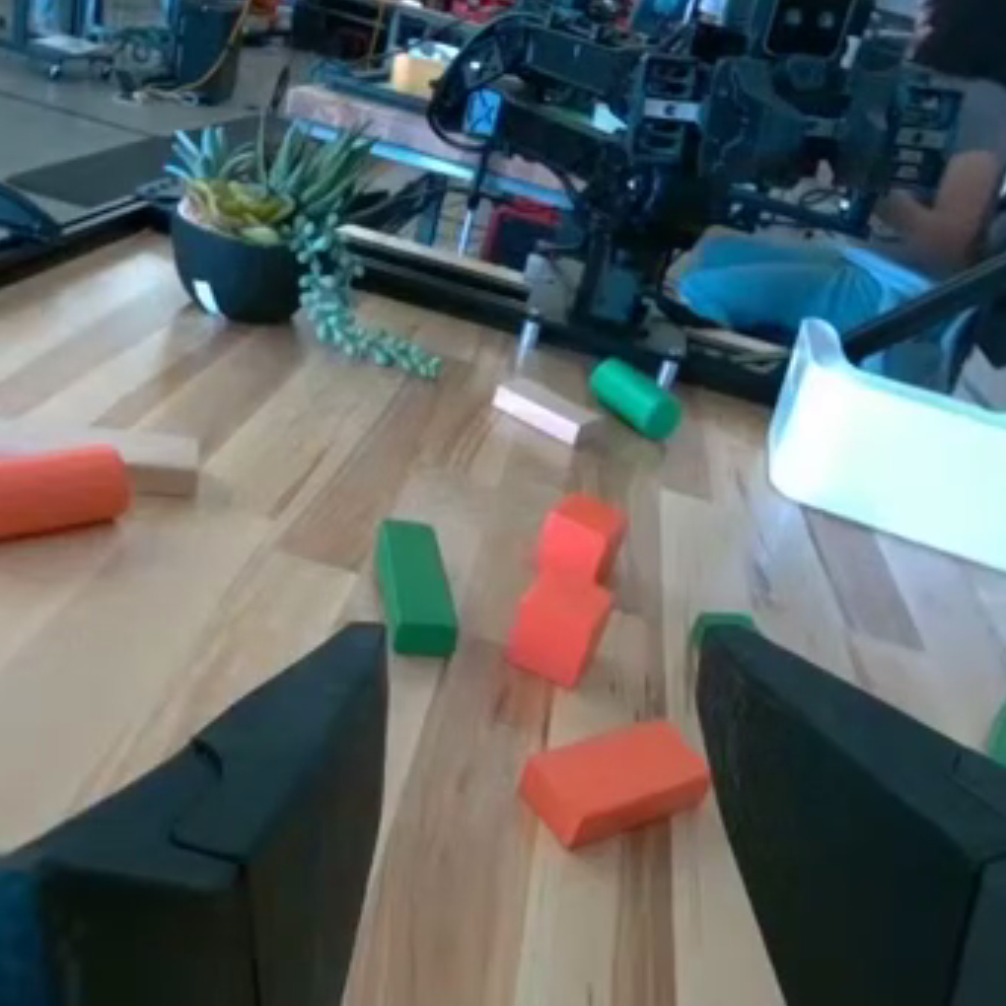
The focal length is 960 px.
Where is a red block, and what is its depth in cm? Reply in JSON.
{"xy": [608, 782], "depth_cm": 30.9}
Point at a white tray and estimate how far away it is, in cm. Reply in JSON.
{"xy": [977, 480], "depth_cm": 54.5}
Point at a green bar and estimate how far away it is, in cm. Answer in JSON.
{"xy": [412, 575], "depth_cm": 38.8}
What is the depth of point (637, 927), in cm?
27.9
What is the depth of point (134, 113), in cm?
523.5
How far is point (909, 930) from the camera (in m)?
0.068
